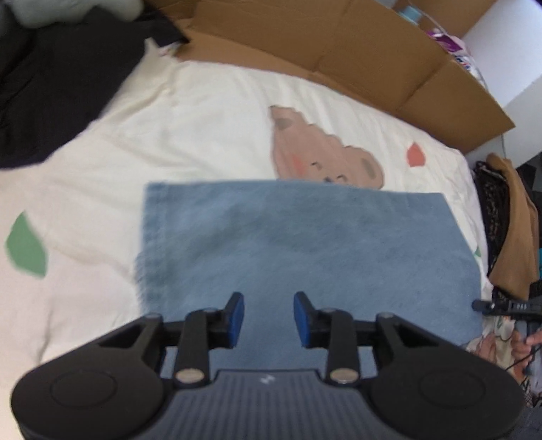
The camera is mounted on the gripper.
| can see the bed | Yep |
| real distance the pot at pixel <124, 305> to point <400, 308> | Can't see any pot |
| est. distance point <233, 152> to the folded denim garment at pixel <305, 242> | 5.8 inches |
